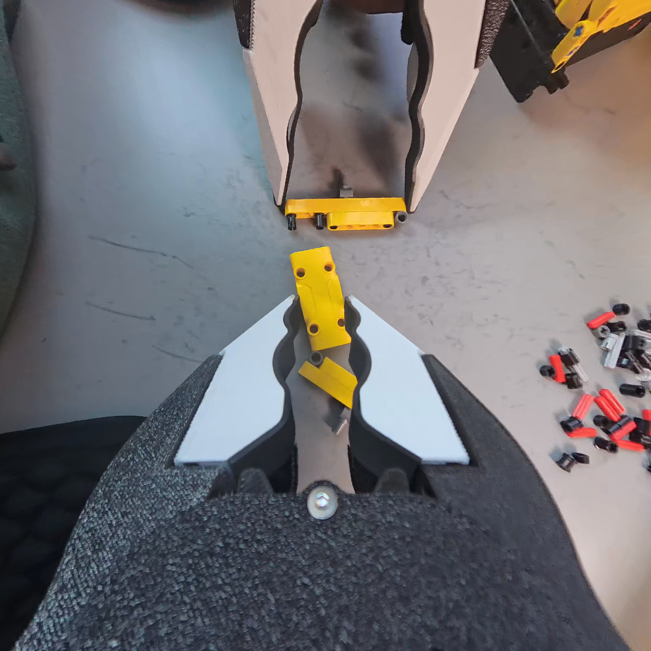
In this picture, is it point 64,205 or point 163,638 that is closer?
point 163,638

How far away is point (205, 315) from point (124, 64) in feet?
0.516

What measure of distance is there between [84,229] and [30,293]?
0.045 meters

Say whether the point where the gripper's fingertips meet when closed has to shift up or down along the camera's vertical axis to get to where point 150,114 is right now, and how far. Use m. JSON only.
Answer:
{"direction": "up", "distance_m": 0.109}

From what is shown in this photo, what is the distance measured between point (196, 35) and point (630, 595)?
0.421 metres

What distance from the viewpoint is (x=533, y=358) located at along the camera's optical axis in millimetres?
167

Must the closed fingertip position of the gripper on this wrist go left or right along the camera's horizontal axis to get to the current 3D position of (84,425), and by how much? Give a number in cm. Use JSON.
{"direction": "left", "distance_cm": 12.2}

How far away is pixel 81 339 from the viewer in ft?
0.489

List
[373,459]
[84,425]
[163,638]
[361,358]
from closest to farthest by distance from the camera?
[163,638], [373,459], [361,358], [84,425]

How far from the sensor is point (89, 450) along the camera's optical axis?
12.8 cm

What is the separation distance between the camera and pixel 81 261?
152mm

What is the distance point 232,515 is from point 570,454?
0.203 metres

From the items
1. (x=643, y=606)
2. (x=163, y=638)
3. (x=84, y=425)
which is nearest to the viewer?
(x=163, y=638)

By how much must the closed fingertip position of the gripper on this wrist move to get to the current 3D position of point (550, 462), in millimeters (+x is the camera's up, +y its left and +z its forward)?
(-96, -134, 10)

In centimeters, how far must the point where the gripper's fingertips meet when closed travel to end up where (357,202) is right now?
5.9

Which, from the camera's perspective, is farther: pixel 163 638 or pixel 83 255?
pixel 83 255

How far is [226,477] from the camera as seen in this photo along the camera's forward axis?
61 millimetres

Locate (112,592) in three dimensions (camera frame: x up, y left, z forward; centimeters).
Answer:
(-4.0, 3.2, 4.1)

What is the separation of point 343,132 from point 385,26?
78 mm

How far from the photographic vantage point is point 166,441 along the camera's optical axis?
0.218 feet

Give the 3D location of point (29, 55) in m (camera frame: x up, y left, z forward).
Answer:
(0.156, 0.170, 0.157)

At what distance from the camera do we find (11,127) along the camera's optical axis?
5.60 inches

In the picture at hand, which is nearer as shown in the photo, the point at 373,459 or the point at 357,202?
the point at 373,459

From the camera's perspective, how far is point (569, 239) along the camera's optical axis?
0.174 metres

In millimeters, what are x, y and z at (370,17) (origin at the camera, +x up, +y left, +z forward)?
(197, -29, 175)

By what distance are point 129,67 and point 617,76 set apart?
314mm

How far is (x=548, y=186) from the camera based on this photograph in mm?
176
